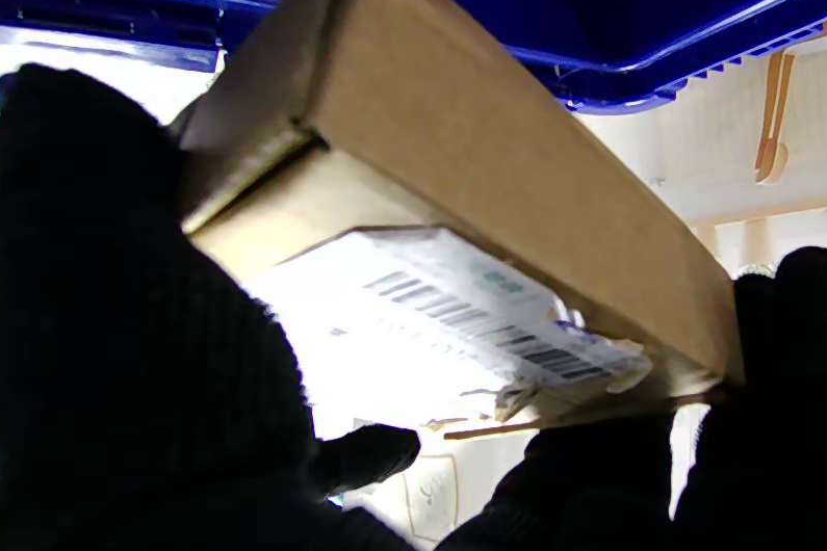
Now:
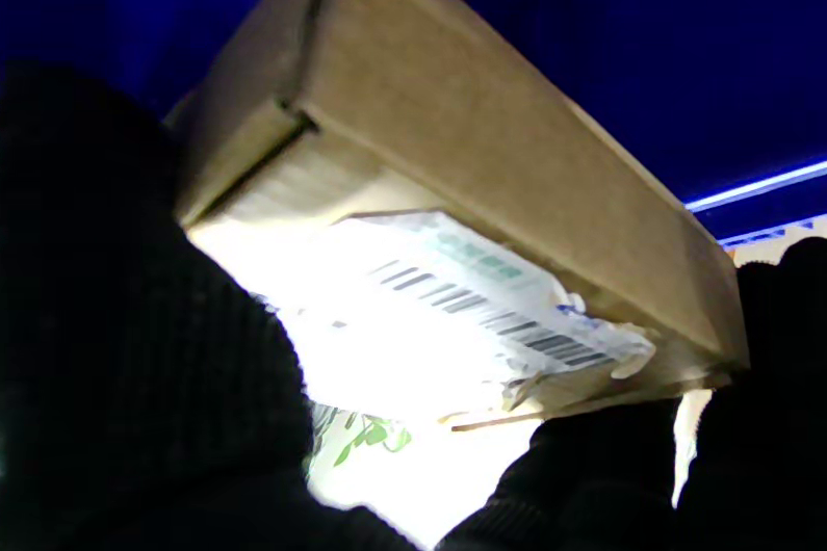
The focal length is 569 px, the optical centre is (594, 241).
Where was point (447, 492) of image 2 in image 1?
hidden
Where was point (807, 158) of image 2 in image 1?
out of view
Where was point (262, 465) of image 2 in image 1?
on the gripper
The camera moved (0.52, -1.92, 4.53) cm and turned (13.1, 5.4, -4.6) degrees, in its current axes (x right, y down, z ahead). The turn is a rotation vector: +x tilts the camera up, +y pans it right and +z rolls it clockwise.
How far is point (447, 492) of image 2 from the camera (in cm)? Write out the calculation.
Match in image 1: hidden, so can't triangulate
Estimated depth ≈ 63.2 cm
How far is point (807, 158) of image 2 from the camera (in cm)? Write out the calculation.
Match in image 1: out of view, so can't triangulate
Estimated depth ≈ 16.7 cm
